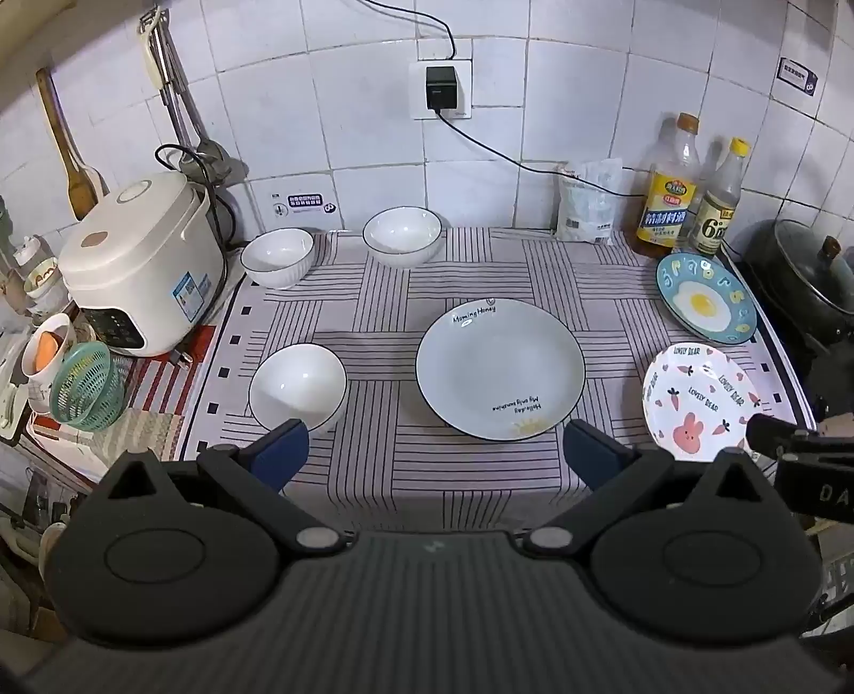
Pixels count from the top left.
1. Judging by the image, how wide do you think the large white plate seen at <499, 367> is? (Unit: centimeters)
Probably around 20 cm.
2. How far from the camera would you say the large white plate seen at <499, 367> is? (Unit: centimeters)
Close to 48 cm.
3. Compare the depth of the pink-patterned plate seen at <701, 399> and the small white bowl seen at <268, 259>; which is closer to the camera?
The pink-patterned plate sits closer.
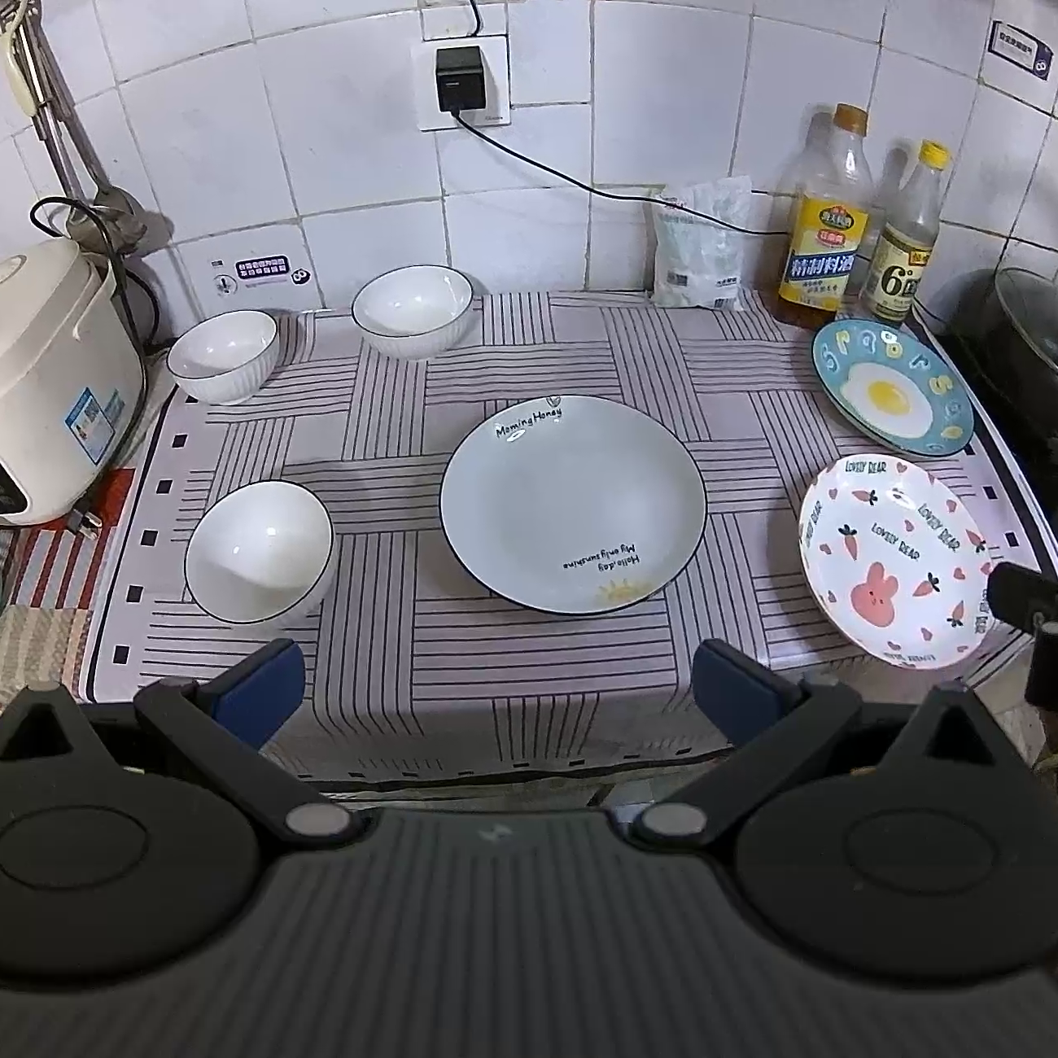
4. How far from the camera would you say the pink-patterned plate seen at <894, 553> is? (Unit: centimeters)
Close to 42 cm.
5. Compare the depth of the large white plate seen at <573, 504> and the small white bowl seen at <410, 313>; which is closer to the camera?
The large white plate sits closer.
